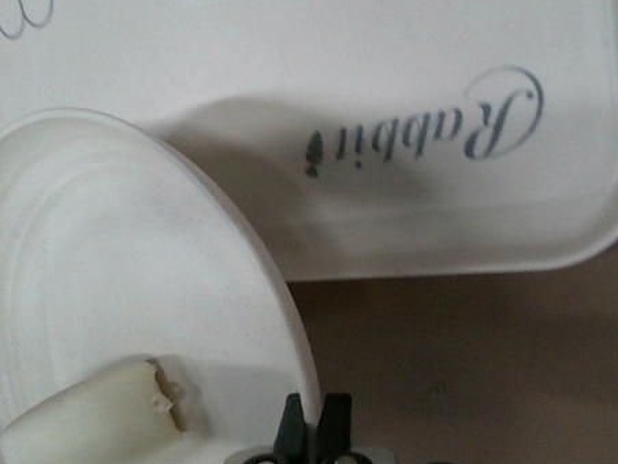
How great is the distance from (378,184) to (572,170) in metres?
0.065

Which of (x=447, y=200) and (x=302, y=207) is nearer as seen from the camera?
(x=447, y=200)

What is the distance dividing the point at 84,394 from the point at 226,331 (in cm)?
6.1

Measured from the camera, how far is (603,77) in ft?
0.484

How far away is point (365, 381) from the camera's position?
0.219 metres

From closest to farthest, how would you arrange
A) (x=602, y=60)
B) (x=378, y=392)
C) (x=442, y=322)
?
1. (x=602, y=60)
2. (x=442, y=322)
3. (x=378, y=392)

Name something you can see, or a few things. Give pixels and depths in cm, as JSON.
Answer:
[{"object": "tray", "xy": [364, 65], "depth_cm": 18.1}, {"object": "bun", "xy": [92, 426], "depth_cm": 19.4}]

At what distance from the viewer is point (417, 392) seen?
0.684ft

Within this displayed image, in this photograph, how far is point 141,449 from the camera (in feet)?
0.644

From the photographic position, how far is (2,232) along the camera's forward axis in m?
0.218

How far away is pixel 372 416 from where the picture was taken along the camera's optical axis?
8.73 inches

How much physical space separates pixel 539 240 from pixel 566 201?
1.5 centimetres

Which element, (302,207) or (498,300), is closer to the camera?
(498,300)

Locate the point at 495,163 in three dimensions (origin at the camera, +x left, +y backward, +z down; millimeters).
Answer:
(-61, -168, -22)

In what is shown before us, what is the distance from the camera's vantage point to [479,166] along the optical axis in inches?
6.73

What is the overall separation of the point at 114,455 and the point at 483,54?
18.6 centimetres

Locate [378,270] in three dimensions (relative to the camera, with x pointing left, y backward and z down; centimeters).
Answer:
(-2.6, -19.9, 1.4)

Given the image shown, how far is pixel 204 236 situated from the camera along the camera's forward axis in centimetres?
17.6
